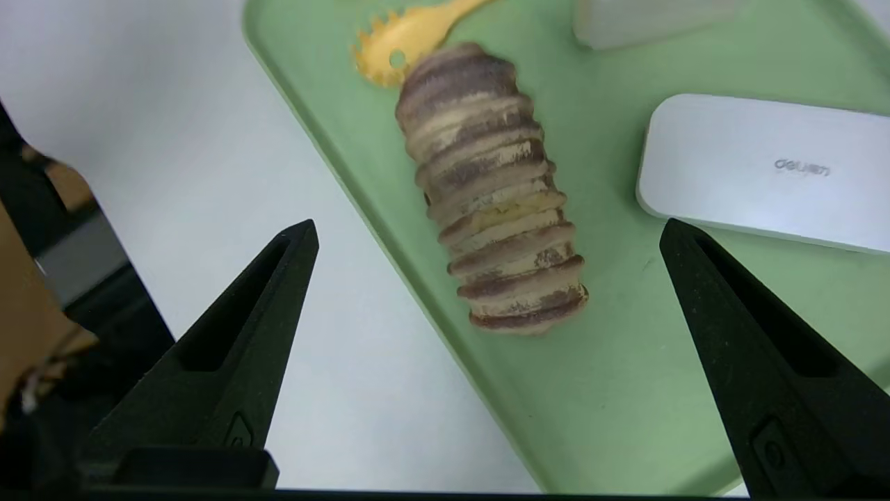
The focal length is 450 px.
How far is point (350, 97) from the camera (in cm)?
27.7
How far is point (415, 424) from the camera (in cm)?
25.4
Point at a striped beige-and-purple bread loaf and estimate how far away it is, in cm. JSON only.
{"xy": [474, 134], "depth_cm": 22.2}
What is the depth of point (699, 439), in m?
0.237
